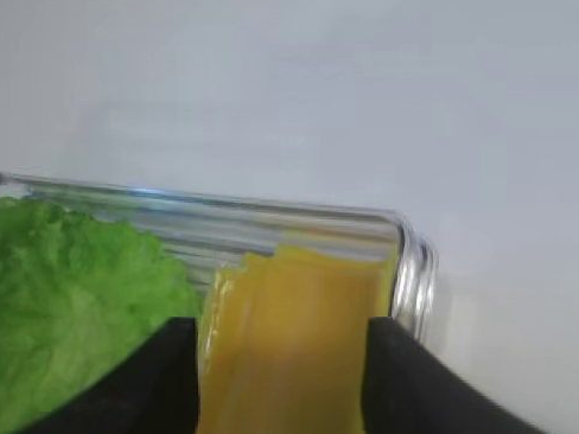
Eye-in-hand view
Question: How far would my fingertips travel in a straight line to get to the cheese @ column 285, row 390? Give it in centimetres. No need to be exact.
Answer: ~8 centimetres

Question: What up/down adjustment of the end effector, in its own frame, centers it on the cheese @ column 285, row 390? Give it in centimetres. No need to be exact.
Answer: down 5 centimetres

